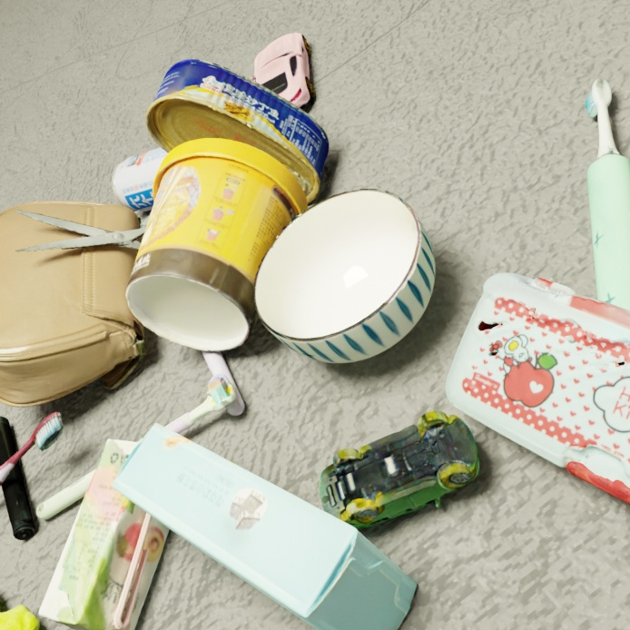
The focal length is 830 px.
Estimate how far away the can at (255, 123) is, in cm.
65.8
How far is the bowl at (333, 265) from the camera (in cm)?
54.0
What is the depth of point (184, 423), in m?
0.595
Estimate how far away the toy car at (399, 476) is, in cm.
46.0
